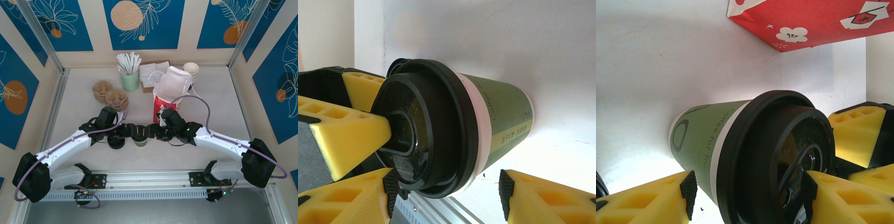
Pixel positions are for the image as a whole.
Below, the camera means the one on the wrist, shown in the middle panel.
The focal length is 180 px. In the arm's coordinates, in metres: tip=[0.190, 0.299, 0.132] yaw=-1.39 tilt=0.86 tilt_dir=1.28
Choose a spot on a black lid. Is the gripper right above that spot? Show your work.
Black lid: at (423, 130)
Where the gripper would land: (450, 176)
Gap right in the image ~ -0.013 m
Gap up in the image ~ 0.024 m
Image right, in the arm's axes = (cos(yaw), sin(yaw)) = (cos(-1.39), sin(-1.39)) = (0.180, -0.984)
Image up, in the arm's axes = (-sin(yaw), cos(yaw)) = (0.984, 0.180)
Move = gap right * image right + gap up * image up = -0.013 * (0.180, -0.984) + 0.024 * (0.984, 0.180) = (0.021, 0.017) m
New position = tip + move = (0.190, 0.299) + (0.021, 0.017) = (0.211, 0.316) m
Distance to move = sqrt(0.021**2 + 0.017**2) = 0.027 m
Lined up (within 0.02 m)? 0.027 >= 0.02, so no
